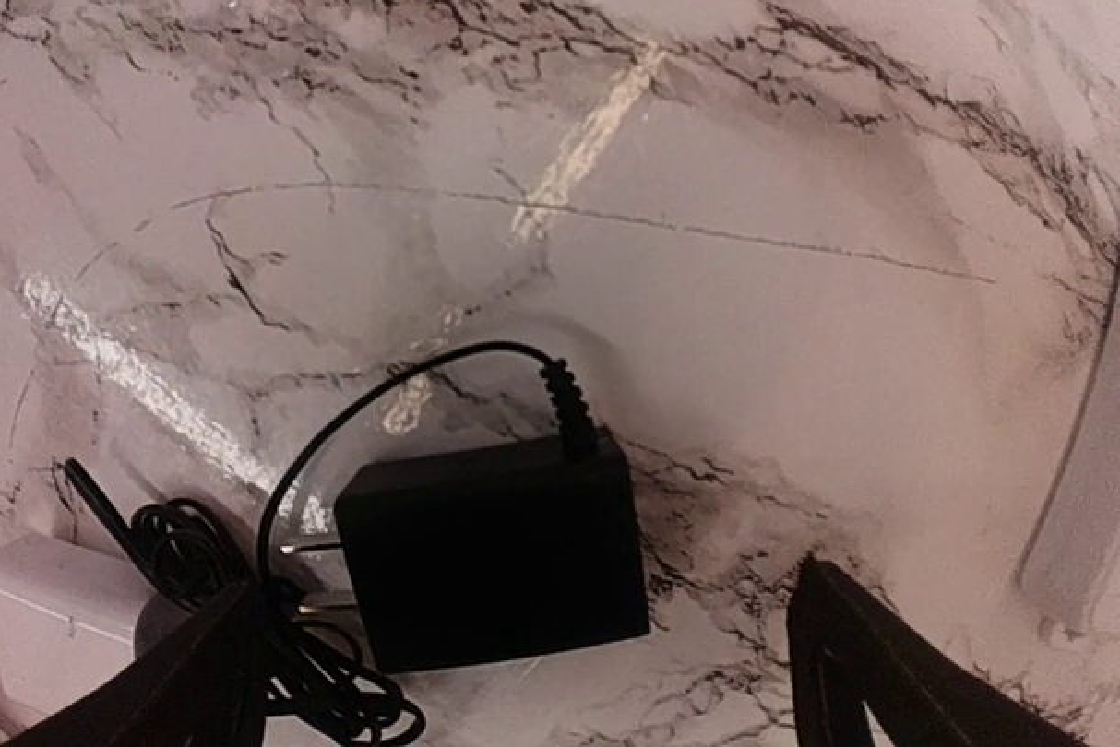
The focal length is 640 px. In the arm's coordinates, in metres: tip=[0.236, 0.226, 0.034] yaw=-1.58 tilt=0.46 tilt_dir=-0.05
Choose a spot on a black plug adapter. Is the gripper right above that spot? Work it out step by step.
Black plug adapter: pixel (489, 554)
Spot straight below the gripper: (521, 613)
Offset right in the image ≈ -0.005 m
Offset up in the image ≈ 0.011 m
Image right, in the arm's axes = (cos(yaw), sin(yaw)) = (cos(-1.58), sin(-1.58)) = (-0.009, -1.000)
Image up, in the arm's axes = (-sin(yaw), cos(yaw)) = (1.000, -0.009)
Move = offset right × image right + offset up × image up = -0.005 × (-0.009, -1.000) + 0.011 × (1.000, -0.009) = (0.011, 0.005) m
Goal = tip + move = (0.236, 0.226) + (0.011, 0.005) = (0.247, 0.231) m
Length of the move = √(0.011² + 0.005²) = 0.012 m
Lined up (within 0.02 m)? 0.012 < 0.02, so yes
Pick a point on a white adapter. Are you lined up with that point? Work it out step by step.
White adapter: pixel (63, 607)
Spot straight below the gripper: (521, 613)
Offset right in the image ≈ -0.092 m
Offset up in the image ≈ -0.010 m
Image right, in the arm's axes = (cos(yaw), sin(yaw)) = (cos(-1.58), sin(-1.58)) = (-0.009, -1.000)
Image up, in the arm's axes = (-sin(yaw), cos(yaw)) = (1.000, -0.009)
Move = offset right × image right + offset up × image up = -0.092 × (-0.009, -1.000) + (-0.010) × (1.000, -0.009) = (-0.009, 0.092) m
Goal = tip + move = (0.236, 0.226) + (-0.009, 0.092) = (0.227, 0.318) m
Length of the move = √((-0.009)² + 0.092²) = 0.092 m
Lined up (within 0.02 m)? 0.092 ≥ 0.02, so no
